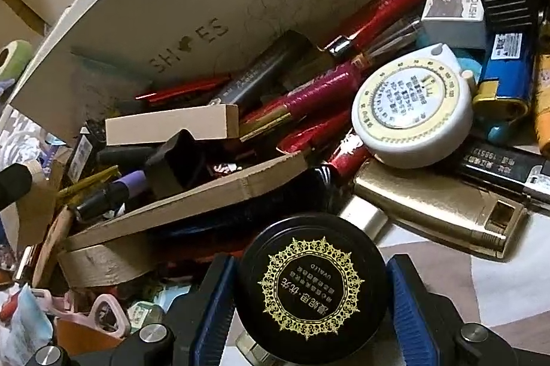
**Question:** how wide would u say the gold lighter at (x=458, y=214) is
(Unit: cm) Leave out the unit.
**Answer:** 2.4

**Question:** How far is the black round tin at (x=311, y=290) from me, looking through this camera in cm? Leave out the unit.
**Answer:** 10.7

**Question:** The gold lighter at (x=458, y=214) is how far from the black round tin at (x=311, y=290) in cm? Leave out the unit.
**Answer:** 5.9

